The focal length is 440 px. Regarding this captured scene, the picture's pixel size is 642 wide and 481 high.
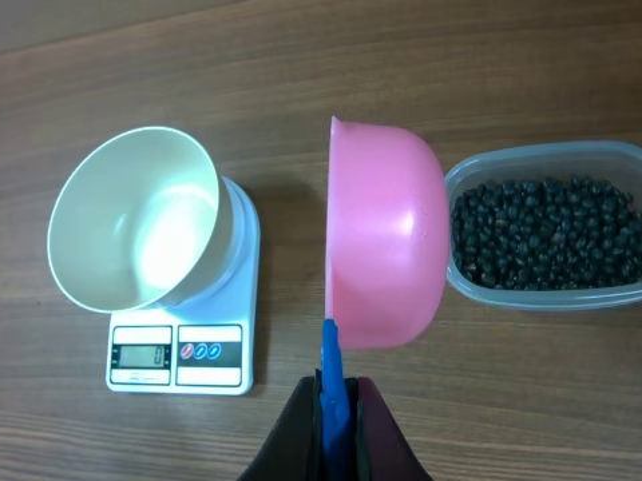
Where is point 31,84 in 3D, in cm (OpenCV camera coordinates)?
(-41.1, -22.2, 62.7)

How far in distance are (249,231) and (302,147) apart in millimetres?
111

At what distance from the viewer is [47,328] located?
0.490 meters

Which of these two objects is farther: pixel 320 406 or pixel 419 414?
pixel 419 414

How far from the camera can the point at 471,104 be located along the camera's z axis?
42.3 cm

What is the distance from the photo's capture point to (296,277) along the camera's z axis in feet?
1.384

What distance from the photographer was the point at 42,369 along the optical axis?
1.561 ft

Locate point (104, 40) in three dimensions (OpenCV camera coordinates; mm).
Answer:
(-299, -278, 609)

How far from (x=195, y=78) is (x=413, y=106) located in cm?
27.5

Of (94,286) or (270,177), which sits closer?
(94,286)

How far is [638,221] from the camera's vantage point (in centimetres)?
30.6

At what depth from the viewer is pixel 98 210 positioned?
0.422 m

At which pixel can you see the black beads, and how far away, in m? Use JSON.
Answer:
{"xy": [550, 235], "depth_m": 0.317}

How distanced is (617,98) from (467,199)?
0.615ft

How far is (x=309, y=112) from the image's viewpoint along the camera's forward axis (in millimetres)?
475

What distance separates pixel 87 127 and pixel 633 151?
23.36 inches

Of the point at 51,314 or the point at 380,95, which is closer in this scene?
the point at 380,95

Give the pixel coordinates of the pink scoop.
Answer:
[383,241]

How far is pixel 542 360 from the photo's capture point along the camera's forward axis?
34.0 centimetres
